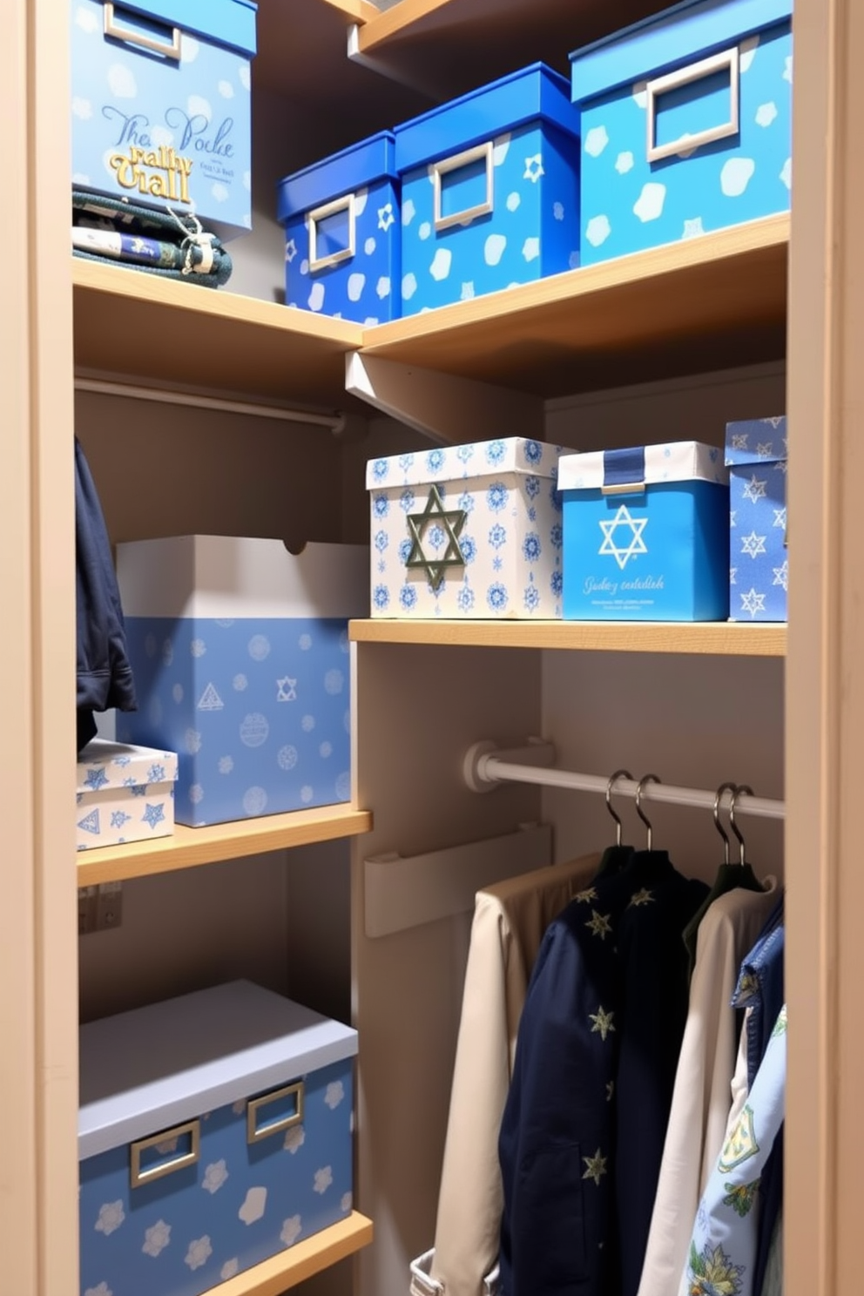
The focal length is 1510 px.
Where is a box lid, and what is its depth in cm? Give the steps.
Position in the image: (194, 1059)
Opposite edges: (80, 1096), (355, 1030)
Apparent span = √((355 - 80)² + (1096 - 1030)²) = 283 px
Real span ≈ 35.4 cm
Distance = focal length · real span / apparent span = 1510 · 35.4 / 283 = 188.9 cm
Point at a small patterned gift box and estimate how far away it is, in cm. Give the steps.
Position in the image: (757, 518)
Opposite edges: (757, 420), (759, 620)
Apparent span = √((759 - 757)² + (620 - 420)²) = 200 px
Real span ≈ 21.4 cm
Distance = focal length · real span / apparent span = 1510 · 21.4 / 200 = 161.6 cm
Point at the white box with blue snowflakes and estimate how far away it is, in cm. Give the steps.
Position in the image: (244, 668)
Opposite edges: (218, 536), (270, 813)
Apparent span = √((270 - 218)² + (813 - 536)²) = 282 px
Real span ≈ 35.9 cm
Distance = focal length · real span / apparent span = 1510 · 35.9 / 282 = 192.2 cm
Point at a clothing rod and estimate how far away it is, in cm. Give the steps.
Position in the image: (210, 402)
Opposite edges: (76, 384), (342, 422)
Apparent span = √((342 - 76)² + (422 - 384)²) = 269 px
Real span ≈ 38.2 cm
Distance = focal length · real span / apparent span = 1510 · 38.2 / 269 = 214.4 cm
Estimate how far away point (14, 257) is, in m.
1.392
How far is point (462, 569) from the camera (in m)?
1.835
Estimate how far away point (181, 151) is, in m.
1.779
